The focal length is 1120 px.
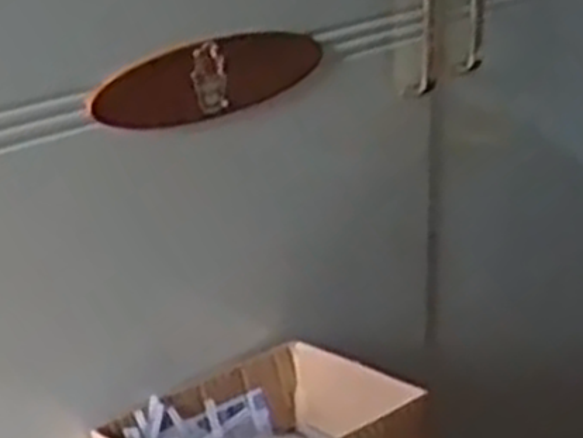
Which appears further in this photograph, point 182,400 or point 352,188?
point 352,188

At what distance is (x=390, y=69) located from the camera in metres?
0.863

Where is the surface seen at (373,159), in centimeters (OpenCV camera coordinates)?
(6.6, -4.7, 91.1)

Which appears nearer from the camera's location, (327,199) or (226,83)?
(226,83)

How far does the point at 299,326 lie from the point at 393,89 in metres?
0.216

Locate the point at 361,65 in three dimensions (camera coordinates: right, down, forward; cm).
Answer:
(5.3, -11.7, 86.6)

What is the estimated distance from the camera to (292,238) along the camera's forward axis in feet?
3.031

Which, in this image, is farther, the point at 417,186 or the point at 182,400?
the point at 417,186

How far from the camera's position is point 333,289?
93.8cm

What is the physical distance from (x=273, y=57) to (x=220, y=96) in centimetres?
5.4

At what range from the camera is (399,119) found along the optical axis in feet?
2.930

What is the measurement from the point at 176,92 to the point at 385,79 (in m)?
0.227

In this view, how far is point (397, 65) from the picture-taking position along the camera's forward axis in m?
0.861

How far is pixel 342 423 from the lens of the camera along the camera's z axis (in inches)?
31.31

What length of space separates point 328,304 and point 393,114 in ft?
0.560

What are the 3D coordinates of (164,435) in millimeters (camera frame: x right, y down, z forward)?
(-81, 139, 711)

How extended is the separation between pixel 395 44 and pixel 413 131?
0.082 meters

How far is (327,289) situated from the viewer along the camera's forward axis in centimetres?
93.8

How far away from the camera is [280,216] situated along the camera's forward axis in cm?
91.4

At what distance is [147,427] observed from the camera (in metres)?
0.713

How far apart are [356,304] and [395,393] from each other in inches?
7.73
